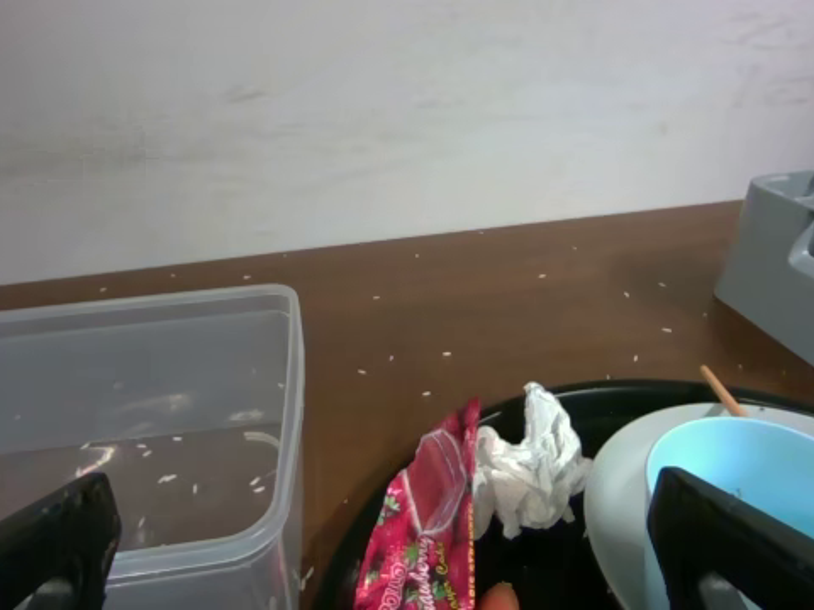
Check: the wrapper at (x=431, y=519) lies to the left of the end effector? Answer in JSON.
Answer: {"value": false}
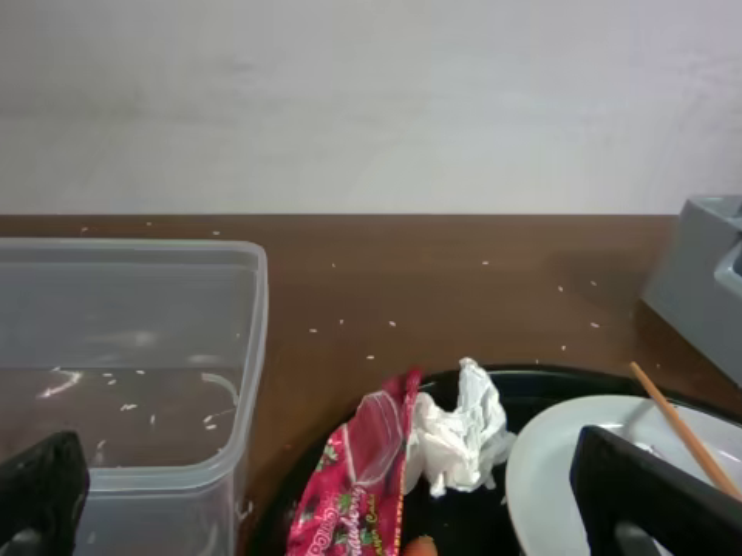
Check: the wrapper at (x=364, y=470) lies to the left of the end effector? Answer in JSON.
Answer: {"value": false}
